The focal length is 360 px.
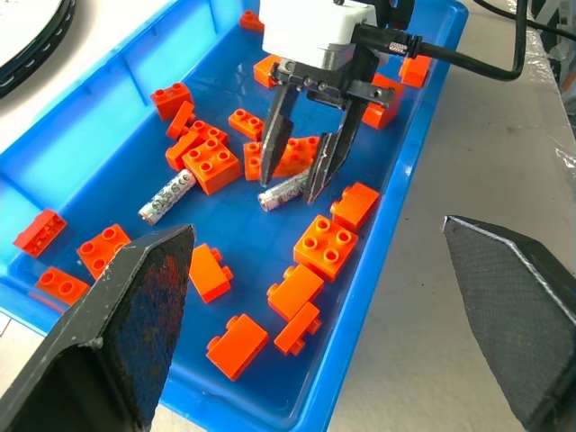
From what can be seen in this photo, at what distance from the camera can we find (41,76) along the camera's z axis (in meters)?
0.316

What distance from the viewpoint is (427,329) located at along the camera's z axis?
20.6 centimetres

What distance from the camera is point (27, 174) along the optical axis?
218 mm

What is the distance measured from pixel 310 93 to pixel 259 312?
132 mm

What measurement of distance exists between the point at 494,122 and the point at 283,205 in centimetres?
19.8

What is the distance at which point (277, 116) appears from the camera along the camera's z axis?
0.220 metres

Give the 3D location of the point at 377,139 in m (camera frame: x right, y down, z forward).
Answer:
(0.067, -0.059, 0.273)

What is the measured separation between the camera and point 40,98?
29.7 centimetres

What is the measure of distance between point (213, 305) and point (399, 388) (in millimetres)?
112

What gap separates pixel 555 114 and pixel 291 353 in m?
0.301

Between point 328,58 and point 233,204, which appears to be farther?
point 233,204

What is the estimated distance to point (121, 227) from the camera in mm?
238

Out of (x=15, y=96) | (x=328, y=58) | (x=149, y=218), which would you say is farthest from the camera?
(x=15, y=96)

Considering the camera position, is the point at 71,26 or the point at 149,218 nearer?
the point at 149,218

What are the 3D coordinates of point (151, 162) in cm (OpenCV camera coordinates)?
(-10.4, -4.1, 26.6)

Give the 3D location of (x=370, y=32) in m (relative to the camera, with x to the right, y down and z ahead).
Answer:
(0.035, -0.081, 0.154)

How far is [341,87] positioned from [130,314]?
0.165m

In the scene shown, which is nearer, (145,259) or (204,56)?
(145,259)

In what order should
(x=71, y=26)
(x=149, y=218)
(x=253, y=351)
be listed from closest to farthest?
(x=253, y=351), (x=149, y=218), (x=71, y=26)

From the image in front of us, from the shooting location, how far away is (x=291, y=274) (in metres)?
0.204

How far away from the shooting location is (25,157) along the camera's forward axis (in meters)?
0.214

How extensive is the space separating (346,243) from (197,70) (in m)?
0.217

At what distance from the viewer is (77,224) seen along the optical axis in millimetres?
239
